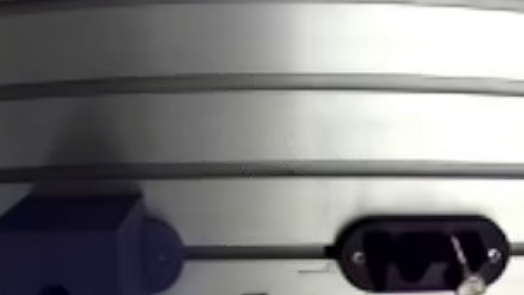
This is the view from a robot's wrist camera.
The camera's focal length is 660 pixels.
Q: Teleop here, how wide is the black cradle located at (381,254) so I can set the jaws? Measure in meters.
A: 0.043 meters
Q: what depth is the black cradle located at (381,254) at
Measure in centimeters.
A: 38.1 centimeters
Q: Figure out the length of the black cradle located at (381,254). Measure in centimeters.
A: 10.8 centimeters
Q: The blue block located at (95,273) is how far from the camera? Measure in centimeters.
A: 31.3 centimeters
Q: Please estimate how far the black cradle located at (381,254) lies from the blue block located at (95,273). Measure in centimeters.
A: 16.1 centimeters
